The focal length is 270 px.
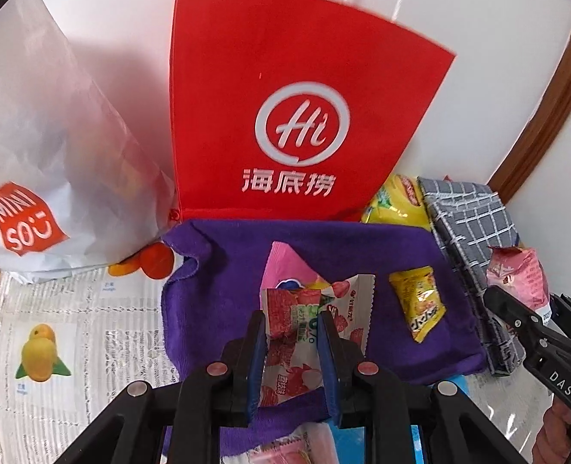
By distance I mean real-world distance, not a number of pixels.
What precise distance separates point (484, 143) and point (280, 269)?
51.6 cm

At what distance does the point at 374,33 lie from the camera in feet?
0.494

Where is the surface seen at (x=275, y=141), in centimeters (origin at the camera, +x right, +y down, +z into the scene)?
(-0.9, -8.1, 22.5)

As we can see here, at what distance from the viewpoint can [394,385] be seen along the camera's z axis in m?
0.062

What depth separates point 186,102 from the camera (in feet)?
0.581

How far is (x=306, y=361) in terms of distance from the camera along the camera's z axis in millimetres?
121

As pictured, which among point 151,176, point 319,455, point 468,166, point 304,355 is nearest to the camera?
point 304,355

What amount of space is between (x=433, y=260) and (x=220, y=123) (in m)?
0.315

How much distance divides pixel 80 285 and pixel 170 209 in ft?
0.467

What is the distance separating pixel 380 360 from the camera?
9.52 inches

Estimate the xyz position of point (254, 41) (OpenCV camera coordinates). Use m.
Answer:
(-0.022, -0.135, 0.149)

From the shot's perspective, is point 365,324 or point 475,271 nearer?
point 365,324

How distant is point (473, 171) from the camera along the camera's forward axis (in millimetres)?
482

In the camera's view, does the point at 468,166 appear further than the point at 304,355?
Yes

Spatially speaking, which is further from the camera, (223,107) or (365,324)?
(223,107)

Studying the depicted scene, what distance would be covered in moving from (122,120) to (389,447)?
302mm

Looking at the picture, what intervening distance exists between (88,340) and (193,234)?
16.0 cm

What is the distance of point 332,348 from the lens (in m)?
0.085

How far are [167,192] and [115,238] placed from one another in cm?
8.8

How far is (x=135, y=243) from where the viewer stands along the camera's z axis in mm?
255

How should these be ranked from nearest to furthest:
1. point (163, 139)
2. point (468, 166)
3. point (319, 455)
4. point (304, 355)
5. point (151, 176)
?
point (304, 355)
point (319, 455)
point (151, 176)
point (163, 139)
point (468, 166)

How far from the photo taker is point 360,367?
7.3 centimetres

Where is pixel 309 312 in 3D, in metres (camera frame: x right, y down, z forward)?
(0.012, 0.039, 0.122)
